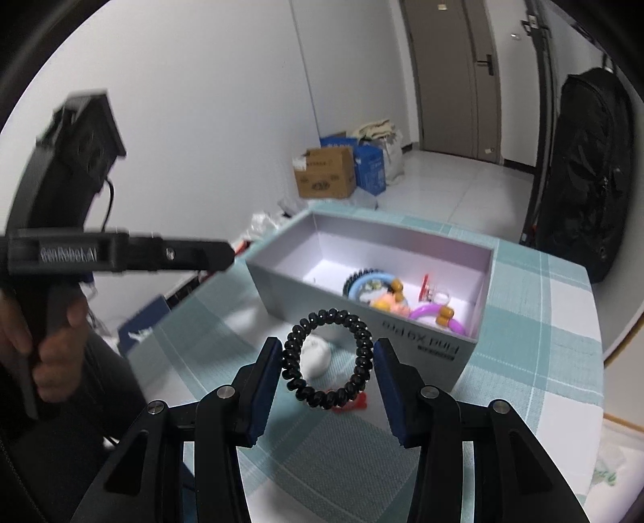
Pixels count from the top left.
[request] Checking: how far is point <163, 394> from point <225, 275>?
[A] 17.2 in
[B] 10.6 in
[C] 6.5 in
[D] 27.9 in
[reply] [C]
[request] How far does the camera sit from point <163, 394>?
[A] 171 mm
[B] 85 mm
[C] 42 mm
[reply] [A]
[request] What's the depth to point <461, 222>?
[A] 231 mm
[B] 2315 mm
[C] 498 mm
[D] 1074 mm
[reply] [D]
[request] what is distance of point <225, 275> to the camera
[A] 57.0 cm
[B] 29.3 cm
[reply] [B]
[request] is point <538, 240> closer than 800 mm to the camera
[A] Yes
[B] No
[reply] [A]
